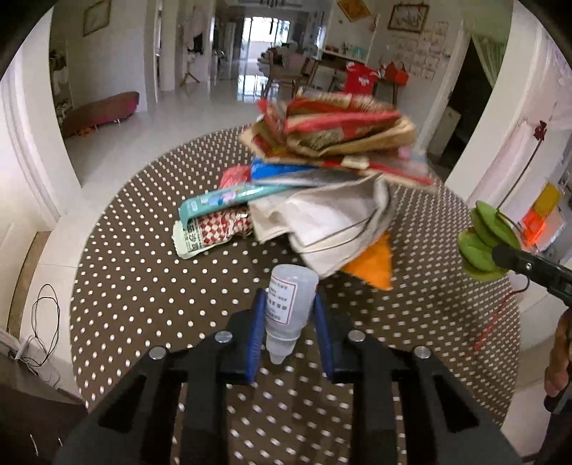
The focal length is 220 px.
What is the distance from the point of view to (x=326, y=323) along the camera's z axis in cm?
8.8

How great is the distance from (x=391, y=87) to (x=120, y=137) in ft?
12.66

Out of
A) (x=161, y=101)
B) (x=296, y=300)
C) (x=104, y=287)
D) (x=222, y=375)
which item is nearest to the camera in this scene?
(x=222, y=375)

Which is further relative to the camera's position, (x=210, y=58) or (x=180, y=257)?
(x=210, y=58)

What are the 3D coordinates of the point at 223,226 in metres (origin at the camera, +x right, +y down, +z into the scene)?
(-0.058, -0.011, 0.191)

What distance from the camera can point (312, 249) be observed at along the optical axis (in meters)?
0.15

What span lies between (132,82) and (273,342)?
3.31 meters

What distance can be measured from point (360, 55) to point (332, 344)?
477.5cm

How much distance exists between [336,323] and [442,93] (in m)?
3.26

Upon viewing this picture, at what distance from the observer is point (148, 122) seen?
181.8cm

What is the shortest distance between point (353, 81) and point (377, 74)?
35.8cm

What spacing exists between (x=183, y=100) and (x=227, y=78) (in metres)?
1.58

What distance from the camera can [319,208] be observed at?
0.17m

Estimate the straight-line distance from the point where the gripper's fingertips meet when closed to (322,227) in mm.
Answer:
57

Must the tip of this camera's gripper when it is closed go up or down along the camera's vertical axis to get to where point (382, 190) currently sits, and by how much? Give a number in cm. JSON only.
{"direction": "up", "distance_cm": 7.0}

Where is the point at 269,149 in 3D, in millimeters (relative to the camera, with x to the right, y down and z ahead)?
(-18, -83, 193)

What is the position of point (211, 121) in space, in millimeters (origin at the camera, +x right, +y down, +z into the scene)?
(-770, -1186, 1900)

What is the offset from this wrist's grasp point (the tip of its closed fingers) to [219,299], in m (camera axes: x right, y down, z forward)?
(-0.054, 0.013, 0.034)

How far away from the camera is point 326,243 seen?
0.15 metres

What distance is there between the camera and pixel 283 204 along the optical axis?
0.565 feet

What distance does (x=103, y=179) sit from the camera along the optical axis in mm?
1182

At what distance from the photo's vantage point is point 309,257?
0.15m

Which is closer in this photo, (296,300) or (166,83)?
(296,300)

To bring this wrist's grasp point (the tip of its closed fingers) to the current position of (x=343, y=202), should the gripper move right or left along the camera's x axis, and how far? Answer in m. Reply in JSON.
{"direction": "right", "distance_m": 0.043}

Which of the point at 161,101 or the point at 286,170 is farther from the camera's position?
the point at 161,101

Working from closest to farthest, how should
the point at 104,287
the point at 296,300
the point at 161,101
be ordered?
the point at 296,300 → the point at 104,287 → the point at 161,101

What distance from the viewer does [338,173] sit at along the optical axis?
18.4 centimetres
